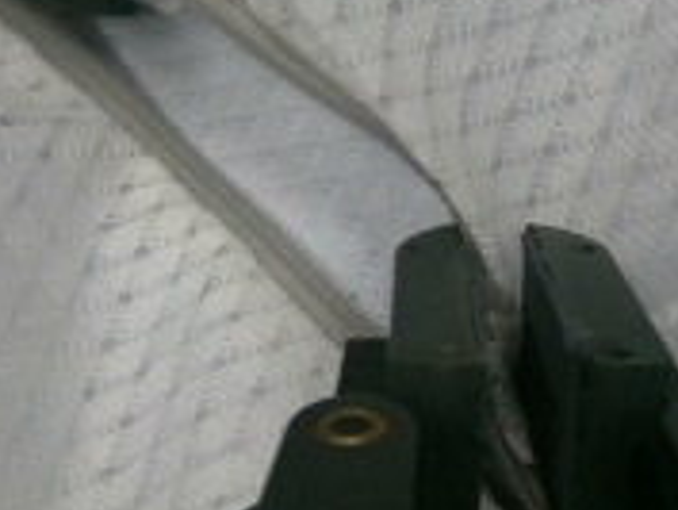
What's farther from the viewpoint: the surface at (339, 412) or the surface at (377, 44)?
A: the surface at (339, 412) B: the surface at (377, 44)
B
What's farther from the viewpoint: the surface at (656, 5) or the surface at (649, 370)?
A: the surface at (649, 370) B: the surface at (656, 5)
B
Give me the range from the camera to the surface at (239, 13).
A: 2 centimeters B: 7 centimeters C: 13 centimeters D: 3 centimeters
C
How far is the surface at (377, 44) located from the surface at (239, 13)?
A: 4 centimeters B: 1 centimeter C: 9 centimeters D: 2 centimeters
D
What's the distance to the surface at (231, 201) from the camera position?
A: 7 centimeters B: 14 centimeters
B
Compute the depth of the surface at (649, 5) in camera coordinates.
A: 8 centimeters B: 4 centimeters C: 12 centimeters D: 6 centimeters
C
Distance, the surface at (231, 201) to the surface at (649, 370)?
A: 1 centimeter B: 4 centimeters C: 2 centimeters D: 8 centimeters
D
